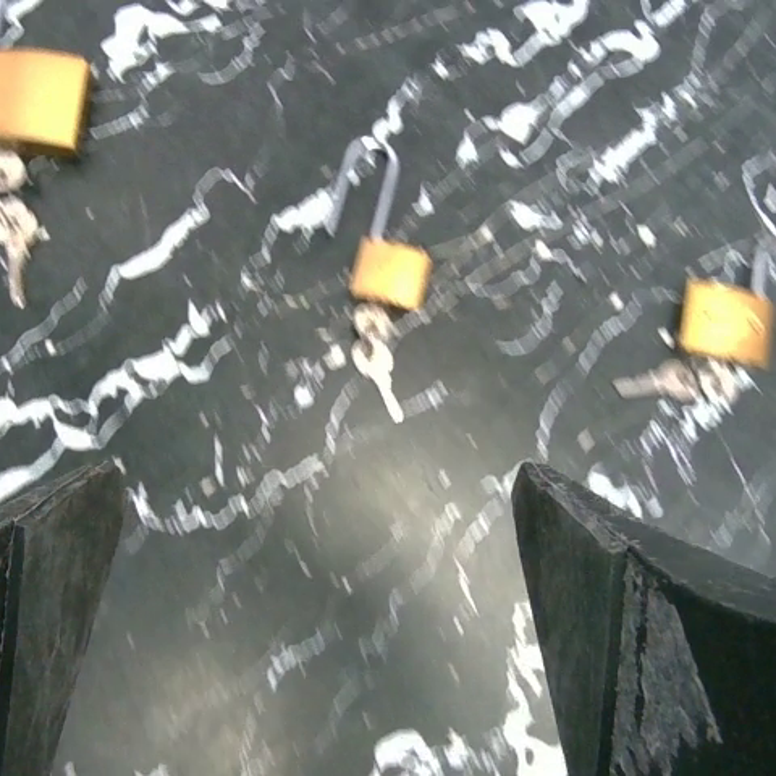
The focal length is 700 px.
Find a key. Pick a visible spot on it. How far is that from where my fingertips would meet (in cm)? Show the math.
Where the fingertips would meet: pixel (313, 478), depth: about 14.9 cm
Key: pixel (670, 380), depth: about 30.4 cm
Forward = object depth - fingertip depth = 30.4 - 14.9 = 15.5 cm
Right of the fingertips: about 14.7 cm
Down from the fingertips: about -2.4 cm
Total distance = sqrt(forward^2 + right^2 + down^2) = sqrt(15.5^2 + 14.7^2 + (-2.4)^2) = 21.5 cm
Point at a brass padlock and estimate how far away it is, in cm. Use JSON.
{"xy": [18, 109], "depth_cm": 30.7}
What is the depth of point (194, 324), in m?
0.306
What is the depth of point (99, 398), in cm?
29.8
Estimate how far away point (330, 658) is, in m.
0.279
